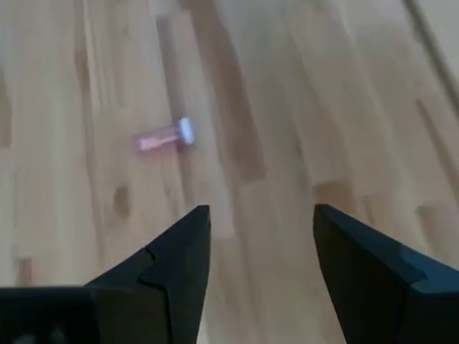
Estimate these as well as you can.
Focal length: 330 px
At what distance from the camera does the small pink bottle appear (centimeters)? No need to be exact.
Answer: 34
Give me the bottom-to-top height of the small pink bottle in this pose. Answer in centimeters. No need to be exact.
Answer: 2
